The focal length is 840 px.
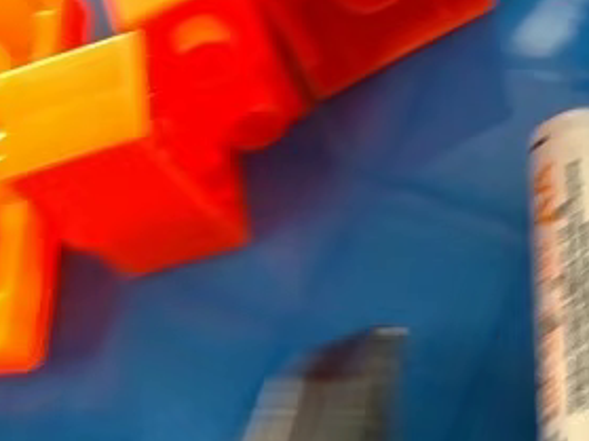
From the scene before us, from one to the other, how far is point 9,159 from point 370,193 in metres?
0.050

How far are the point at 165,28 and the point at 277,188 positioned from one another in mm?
29

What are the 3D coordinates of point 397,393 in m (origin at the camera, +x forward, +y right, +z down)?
(0.106, 0.013, 0.023)

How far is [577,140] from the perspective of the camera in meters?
0.110

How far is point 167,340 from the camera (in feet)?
0.417

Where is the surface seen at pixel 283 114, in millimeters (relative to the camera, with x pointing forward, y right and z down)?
(133, -1, -16)

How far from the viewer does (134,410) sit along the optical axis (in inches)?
4.87

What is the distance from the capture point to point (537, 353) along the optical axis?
108mm

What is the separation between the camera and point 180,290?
0.427 feet

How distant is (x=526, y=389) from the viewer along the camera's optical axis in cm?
10.6

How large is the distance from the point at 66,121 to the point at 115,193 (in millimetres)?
11

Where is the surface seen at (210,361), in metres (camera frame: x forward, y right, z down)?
(0.123, -0.012, 0.021)

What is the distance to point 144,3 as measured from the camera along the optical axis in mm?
117

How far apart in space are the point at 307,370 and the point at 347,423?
0.013 m

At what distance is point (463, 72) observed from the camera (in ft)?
0.432

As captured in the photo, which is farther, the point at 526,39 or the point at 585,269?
the point at 526,39

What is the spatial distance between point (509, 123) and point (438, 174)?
14 millimetres

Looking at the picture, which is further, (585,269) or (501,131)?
(501,131)

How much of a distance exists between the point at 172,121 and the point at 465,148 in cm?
4.3

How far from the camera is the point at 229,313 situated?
126 mm

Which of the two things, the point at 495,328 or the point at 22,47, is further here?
the point at 22,47
